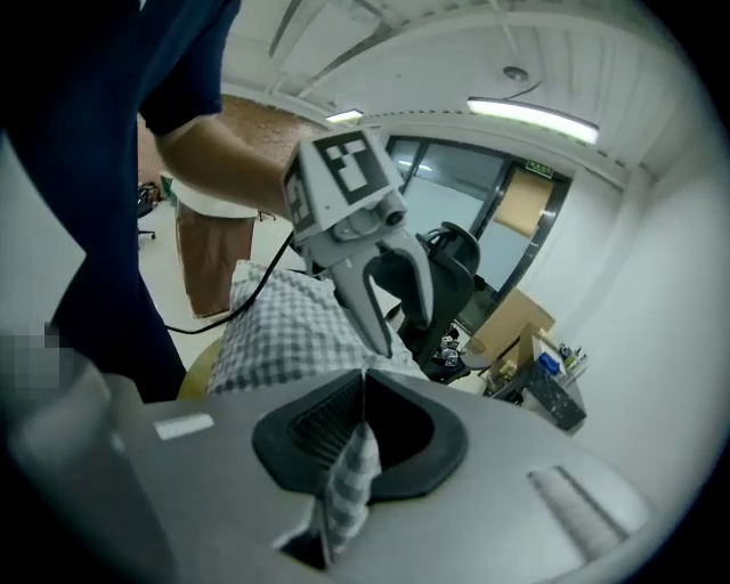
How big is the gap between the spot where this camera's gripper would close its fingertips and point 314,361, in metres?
0.127

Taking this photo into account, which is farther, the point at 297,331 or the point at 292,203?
the point at 297,331

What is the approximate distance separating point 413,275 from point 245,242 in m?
1.040

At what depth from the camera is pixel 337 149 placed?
10.1 centimetres

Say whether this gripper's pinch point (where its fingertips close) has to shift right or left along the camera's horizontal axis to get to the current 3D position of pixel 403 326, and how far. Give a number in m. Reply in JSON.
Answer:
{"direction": "right", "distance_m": 0.191}

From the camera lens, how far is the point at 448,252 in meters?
0.662

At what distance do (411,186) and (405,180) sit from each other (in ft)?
0.543

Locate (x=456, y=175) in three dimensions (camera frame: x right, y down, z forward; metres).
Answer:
(1.468, -1.806, 2.343)

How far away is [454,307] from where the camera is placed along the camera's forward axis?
1.841ft

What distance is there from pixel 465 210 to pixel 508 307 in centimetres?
154.8

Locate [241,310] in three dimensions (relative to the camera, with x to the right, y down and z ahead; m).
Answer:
(-0.226, 0.046, 0.269)

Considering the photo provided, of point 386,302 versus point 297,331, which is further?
point 386,302

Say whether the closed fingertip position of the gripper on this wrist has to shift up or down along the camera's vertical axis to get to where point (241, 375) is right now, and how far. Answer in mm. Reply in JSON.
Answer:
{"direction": "down", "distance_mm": 61}

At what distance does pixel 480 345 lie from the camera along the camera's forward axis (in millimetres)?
1885

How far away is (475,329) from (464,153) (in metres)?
2.840

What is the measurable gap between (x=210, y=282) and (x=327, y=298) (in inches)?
36.86

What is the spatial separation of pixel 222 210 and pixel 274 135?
3823mm

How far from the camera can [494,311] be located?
1855 millimetres

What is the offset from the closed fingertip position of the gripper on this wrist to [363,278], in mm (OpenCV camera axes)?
(4, -59, 39)

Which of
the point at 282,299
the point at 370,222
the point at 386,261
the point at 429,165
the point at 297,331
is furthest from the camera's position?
the point at 429,165

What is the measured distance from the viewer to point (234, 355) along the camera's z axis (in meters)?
0.205

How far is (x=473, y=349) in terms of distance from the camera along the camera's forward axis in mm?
1840

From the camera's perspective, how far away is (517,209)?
1.785m

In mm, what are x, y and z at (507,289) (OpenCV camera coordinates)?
(1920, 50, 1980)

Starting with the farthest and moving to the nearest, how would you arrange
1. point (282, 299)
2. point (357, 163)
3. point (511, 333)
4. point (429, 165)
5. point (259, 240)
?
point (429, 165) > point (259, 240) > point (511, 333) > point (282, 299) > point (357, 163)

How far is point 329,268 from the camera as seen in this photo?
13.6 centimetres

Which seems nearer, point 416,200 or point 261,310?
point 261,310
